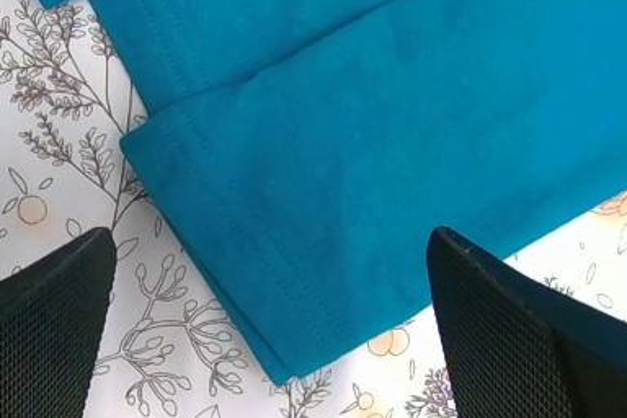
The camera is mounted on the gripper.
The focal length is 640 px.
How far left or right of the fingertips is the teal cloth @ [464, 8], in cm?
6.1 cm to the right or so.
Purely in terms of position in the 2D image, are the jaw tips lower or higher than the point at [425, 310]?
In the 2D image, the jaw tips appear higher than the point at [425, 310].
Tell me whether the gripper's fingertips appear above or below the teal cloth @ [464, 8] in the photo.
The gripper's fingertips appear below the teal cloth @ [464, 8] in the photo.
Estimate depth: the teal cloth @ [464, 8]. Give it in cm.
20.4 cm, roughly.
